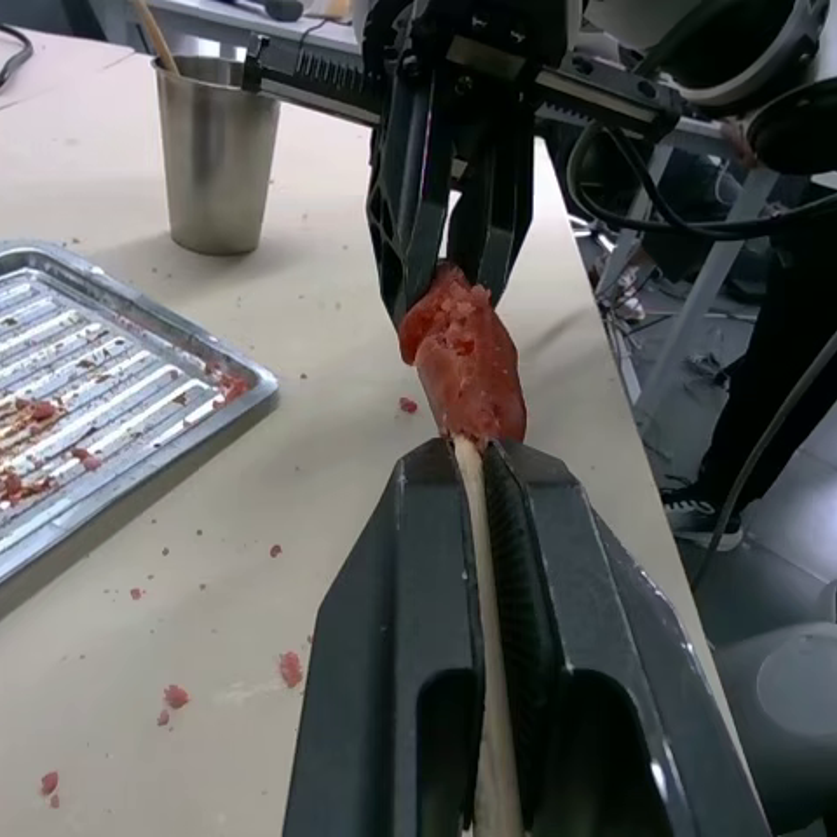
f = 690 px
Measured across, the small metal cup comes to 5.5 centimetres.
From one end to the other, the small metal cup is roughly 10.0 centimetres.
